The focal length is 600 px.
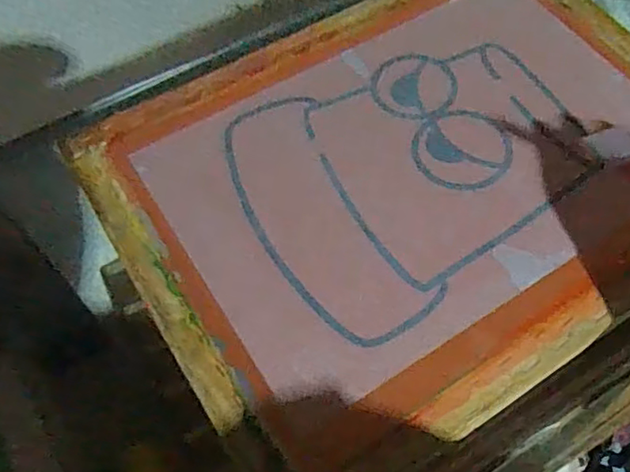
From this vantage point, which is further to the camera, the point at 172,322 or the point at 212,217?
the point at 212,217

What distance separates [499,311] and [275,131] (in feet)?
0.841

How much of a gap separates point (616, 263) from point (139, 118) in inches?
17.46

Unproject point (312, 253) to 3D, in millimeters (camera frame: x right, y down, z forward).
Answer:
(0, 15, 487)

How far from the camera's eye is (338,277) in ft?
1.544

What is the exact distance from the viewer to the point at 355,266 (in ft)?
1.558

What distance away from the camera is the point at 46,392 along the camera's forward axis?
682mm

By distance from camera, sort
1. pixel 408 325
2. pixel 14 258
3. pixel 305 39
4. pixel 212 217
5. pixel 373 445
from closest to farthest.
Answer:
1. pixel 373 445
2. pixel 408 325
3. pixel 212 217
4. pixel 305 39
5. pixel 14 258

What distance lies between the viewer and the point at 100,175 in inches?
21.68

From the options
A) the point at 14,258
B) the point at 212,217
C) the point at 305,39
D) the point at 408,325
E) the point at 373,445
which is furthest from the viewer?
the point at 14,258

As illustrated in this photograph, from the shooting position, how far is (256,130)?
0.558m

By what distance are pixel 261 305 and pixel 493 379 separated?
7.19 inches

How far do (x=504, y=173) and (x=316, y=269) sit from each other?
179 millimetres

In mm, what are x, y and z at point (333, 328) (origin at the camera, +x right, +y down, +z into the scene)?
(15, 70, 447)

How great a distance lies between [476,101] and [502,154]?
61 millimetres

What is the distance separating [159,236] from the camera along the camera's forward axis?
0.512 metres

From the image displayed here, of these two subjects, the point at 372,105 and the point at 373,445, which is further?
the point at 372,105

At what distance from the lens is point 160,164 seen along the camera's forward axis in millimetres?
555

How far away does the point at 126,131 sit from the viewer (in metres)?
0.588

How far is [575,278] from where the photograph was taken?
0.434 metres

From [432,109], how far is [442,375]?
0.820 ft

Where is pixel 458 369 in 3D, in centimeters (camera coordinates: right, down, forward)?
(10.3, 9.6, 41.4)
